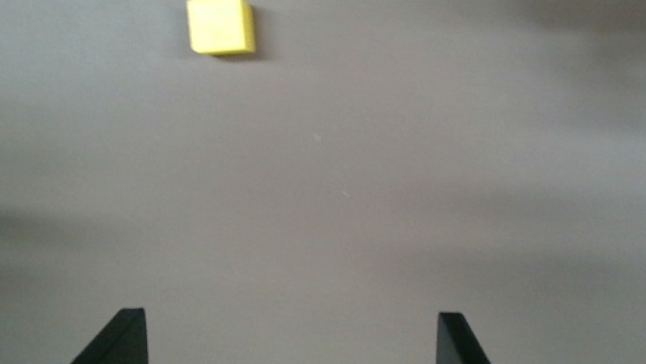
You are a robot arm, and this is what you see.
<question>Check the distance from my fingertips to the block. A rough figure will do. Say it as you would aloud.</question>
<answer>fourteen inches</answer>
